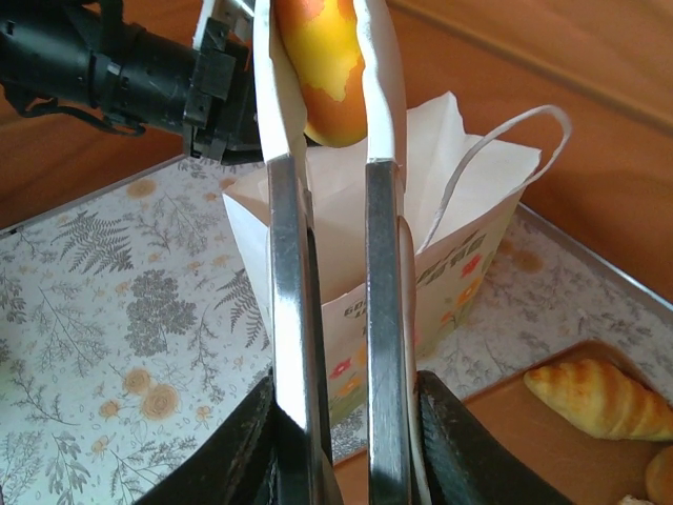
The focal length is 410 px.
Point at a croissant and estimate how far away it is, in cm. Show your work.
Location: (598, 398)
Opposite edges: (583, 431), (621, 371)
Size in pixels = sqrt((621 - 583)^2 + (431 - 371)^2) = 71 px
Physical size: about 7.3 cm
Depth = focal length * physical size / size in pixels = 410 * 7.3 / 71 = 42.2 cm
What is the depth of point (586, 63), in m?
0.486
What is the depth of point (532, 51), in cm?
52.9
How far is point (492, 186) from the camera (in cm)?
33.2
